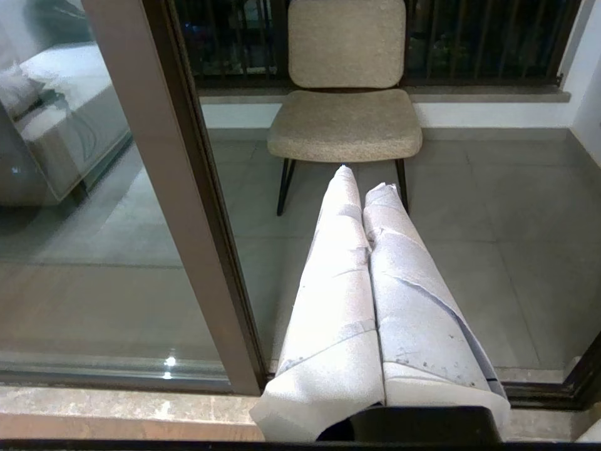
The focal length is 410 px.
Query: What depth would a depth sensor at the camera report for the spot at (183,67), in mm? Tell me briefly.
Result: 608 mm or so.
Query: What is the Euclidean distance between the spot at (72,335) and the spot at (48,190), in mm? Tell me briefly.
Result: Around 535 mm.
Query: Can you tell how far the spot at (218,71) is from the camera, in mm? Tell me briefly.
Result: 2314 mm or so.
